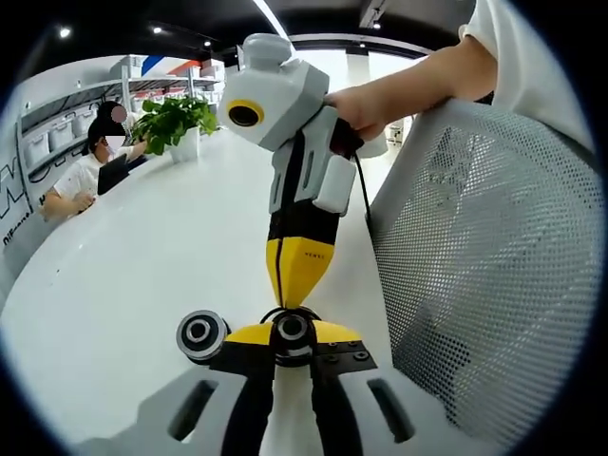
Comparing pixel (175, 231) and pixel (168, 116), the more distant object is pixel (168, 116).
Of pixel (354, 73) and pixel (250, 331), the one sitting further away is pixel (354, 73).
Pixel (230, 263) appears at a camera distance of 21cm.
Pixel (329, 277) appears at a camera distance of 18cm.
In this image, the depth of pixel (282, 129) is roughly 14cm.
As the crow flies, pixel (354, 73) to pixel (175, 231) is 602cm.
